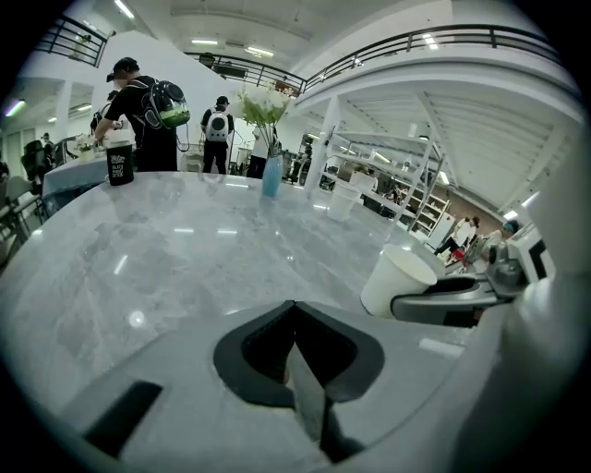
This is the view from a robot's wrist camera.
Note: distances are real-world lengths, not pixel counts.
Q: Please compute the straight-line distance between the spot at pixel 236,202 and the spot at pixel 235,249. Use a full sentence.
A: Taking depth into account, the spot at pixel 236,202 and the spot at pixel 235,249 are 17.4 cm apart.
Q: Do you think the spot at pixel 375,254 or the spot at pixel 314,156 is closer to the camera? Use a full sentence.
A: In this photo, of the spot at pixel 375,254 and the spot at pixel 314,156, the one closer to the camera is the spot at pixel 375,254.
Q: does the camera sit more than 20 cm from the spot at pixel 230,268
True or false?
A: false
